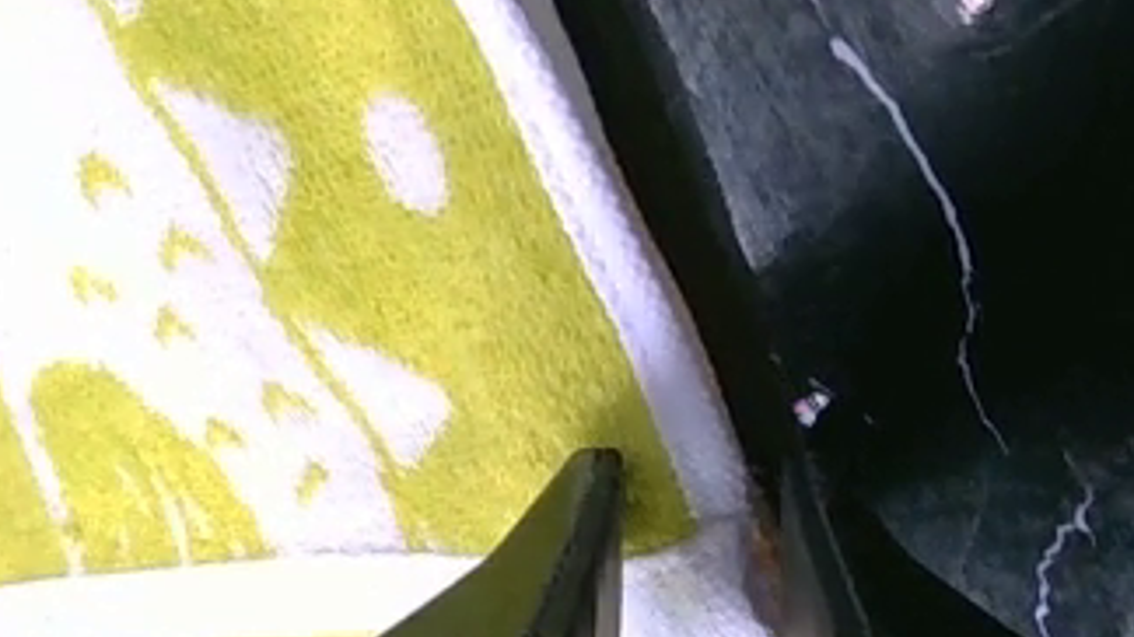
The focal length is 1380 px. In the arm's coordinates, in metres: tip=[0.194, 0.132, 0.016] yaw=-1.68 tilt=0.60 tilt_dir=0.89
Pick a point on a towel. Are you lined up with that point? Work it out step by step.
Towel: pixel (99, 173)
Spot straight below the gripper: (701, 487)
Error right in the picture ≈ -0.086 m
Error up in the picture ≈ 0.020 m
Picture right, in the arm's axes = (cos(yaw), sin(yaw)) = (cos(-1.68), sin(-1.68)) = (-0.109, -0.994)
Picture up, in the arm's axes = (-sin(yaw), cos(yaw)) = (0.994, -0.109)
Move = error right · picture right + error up · picture up = -0.086 · (-0.109, -0.994) + 0.020 · (0.994, -0.109) = (0.029, 0.083) m
New position = tip + move = (0.194, 0.132) + (0.029, 0.083) = (0.223, 0.215) m
Distance to move = √(0.029² + 0.083²) = 0.088 m
Lined up (within 0.02 m)? 0.088 ≥ 0.02, so no
